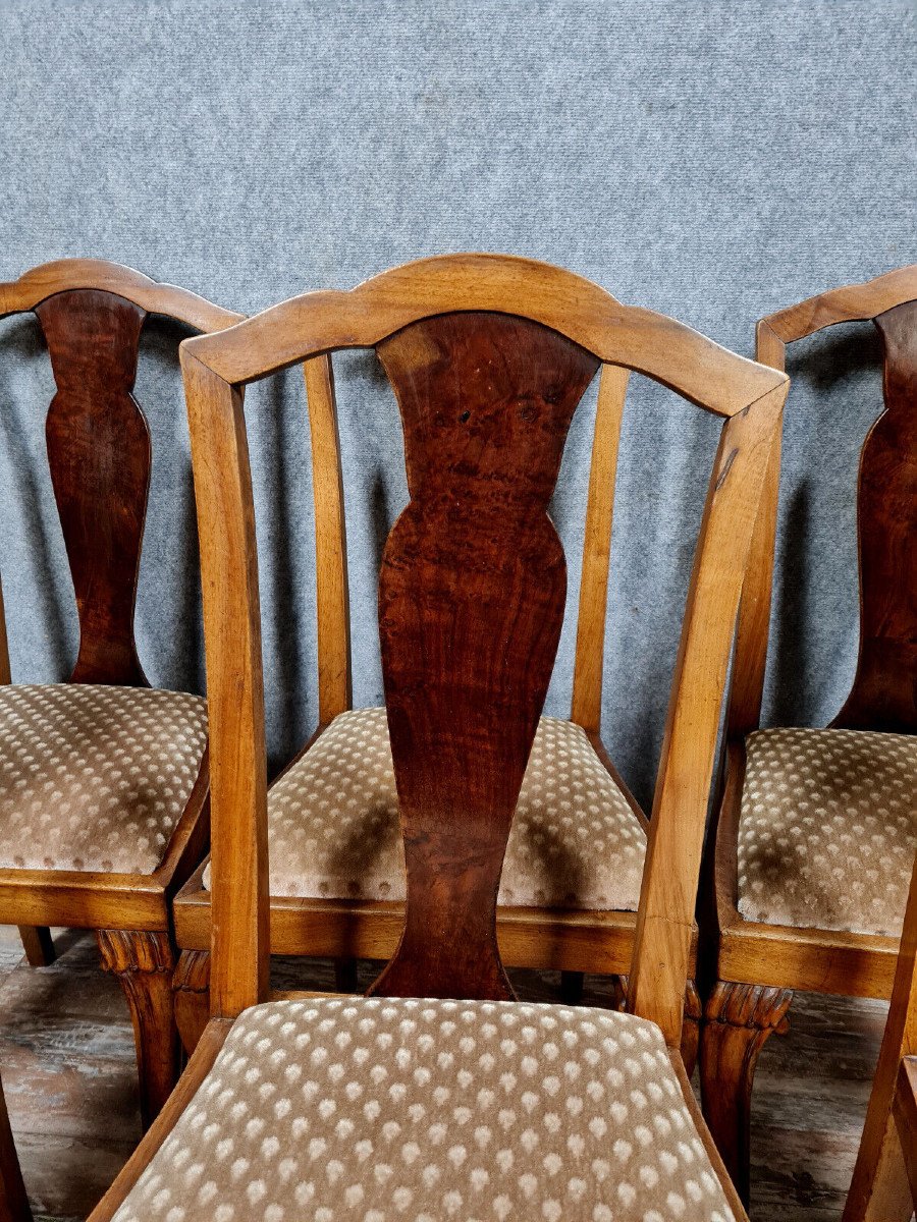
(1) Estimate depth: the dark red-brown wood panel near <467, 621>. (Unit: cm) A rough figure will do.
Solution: I'd estimate 74cm.
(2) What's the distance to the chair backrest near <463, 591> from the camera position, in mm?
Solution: Its depth is about 735mm.
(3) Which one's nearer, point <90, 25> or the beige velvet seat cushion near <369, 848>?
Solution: the beige velvet seat cushion near <369, 848>
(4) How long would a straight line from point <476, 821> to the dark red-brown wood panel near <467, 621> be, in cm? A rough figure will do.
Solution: Close to 16cm.
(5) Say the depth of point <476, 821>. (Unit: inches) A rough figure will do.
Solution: Around 31in.
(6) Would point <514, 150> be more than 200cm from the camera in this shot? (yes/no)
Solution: No.
